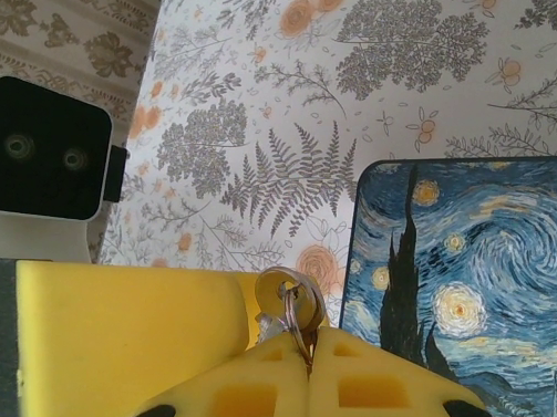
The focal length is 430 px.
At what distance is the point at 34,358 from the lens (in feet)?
0.22

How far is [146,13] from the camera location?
67.2cm

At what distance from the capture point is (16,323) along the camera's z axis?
72 mm

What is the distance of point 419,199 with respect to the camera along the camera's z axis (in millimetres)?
205

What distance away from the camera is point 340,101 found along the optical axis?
1.134 ft

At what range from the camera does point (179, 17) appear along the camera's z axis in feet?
1.81

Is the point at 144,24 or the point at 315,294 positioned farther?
the point at 144,24

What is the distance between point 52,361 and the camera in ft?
0.23

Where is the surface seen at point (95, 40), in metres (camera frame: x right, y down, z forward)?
(-0.264, -0.244, 0.625)

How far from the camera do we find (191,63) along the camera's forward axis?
513 millimetres

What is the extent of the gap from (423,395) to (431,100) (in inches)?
10.31

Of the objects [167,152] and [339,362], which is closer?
[339,362]

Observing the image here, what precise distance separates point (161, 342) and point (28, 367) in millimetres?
20

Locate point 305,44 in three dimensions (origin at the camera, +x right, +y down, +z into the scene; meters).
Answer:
(0.024, -0.149, 0.385)

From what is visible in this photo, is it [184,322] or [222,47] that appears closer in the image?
[184,322]

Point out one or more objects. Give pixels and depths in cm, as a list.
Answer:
- blue swirl-painted tin box [498, 288]: 17.4 cm

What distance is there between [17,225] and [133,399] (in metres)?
0.11

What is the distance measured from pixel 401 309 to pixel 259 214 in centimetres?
20.3
